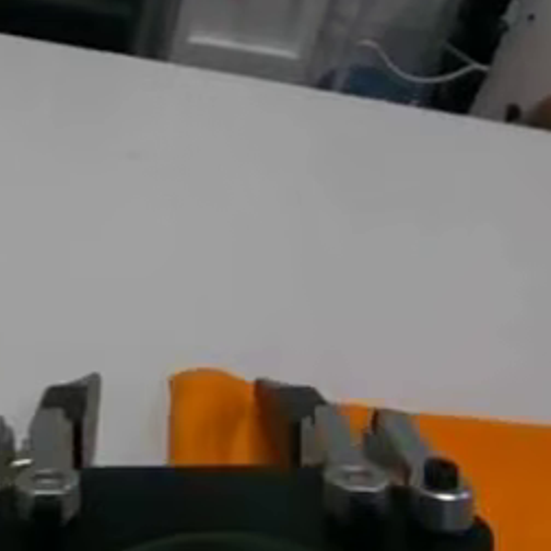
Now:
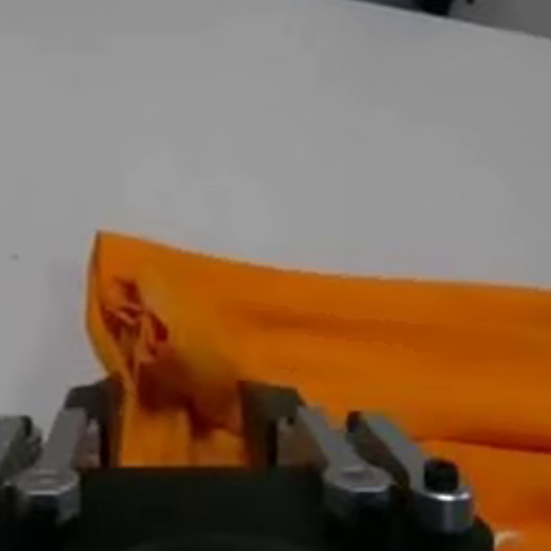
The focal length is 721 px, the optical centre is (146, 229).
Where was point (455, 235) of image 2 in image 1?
out of view
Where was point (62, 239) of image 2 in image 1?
out of view
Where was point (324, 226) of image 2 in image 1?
out of view
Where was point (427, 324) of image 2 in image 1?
out of view
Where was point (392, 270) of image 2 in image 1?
out of view
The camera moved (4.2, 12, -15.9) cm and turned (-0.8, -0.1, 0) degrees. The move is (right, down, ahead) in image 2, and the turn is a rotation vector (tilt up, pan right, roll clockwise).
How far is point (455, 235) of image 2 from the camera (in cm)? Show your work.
In image 1: out of view, so can't triangulate
Depth by eye ~ 35.0 cm
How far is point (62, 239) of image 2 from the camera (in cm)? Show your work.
In image 1: out of view, so can't triangulate
Depth by eye ~ 28.9 cm
